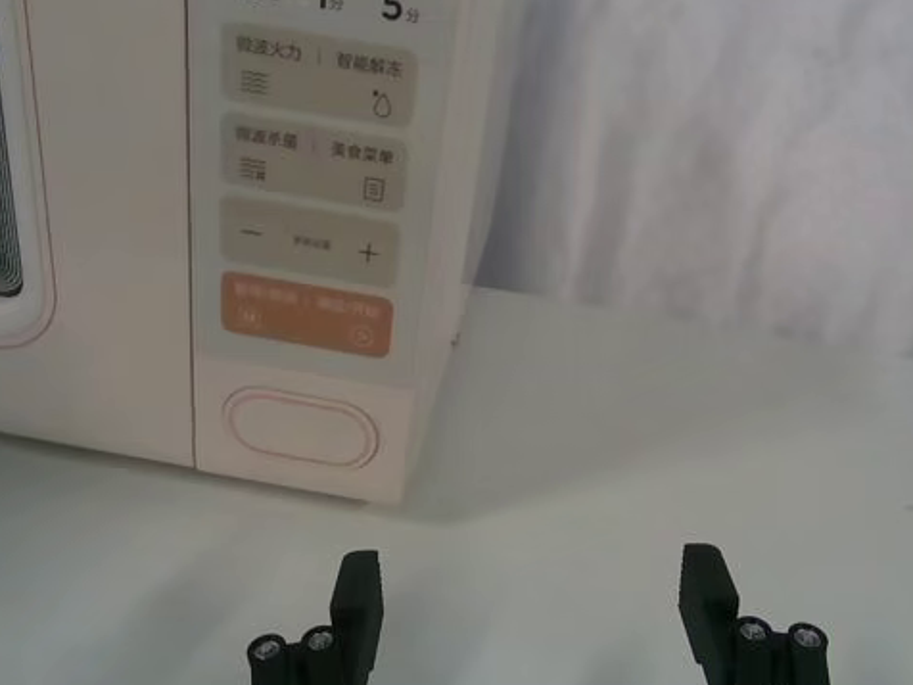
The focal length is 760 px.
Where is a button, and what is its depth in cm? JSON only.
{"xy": [302, 430], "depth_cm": 27.4}
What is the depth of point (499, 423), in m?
0.37
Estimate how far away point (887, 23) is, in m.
0.51
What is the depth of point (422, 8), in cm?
21.1
